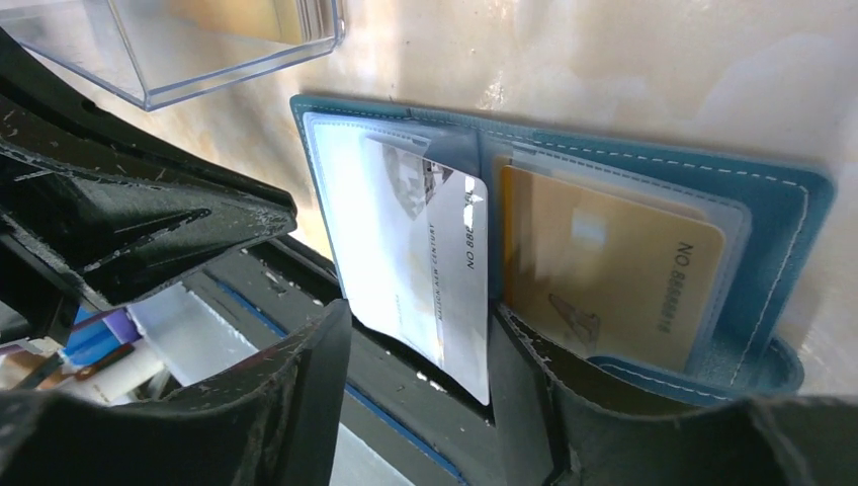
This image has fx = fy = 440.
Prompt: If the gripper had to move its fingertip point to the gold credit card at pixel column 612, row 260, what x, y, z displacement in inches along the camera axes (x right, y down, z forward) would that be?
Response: (2.0, -0.7, -1.4)

